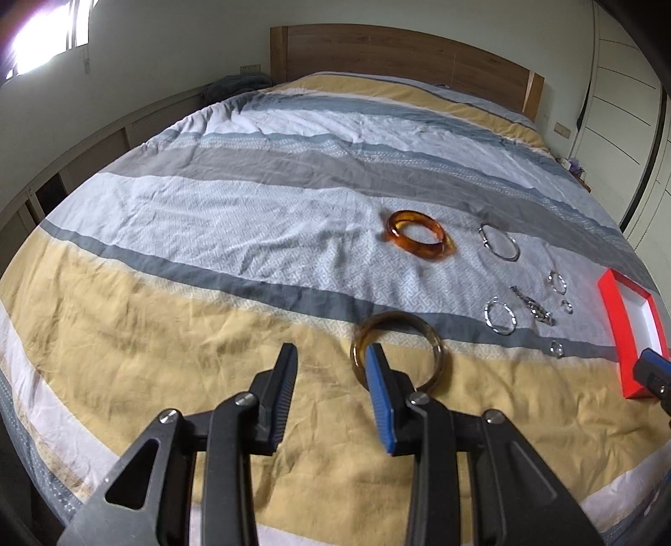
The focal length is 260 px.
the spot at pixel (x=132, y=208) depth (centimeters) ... 30
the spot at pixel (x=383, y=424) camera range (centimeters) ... 8
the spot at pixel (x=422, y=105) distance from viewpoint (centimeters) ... 96
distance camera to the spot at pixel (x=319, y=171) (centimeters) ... 38
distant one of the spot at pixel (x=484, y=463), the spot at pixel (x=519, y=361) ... spot at pixel (x=519, y=361)
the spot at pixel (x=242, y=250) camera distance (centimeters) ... 25
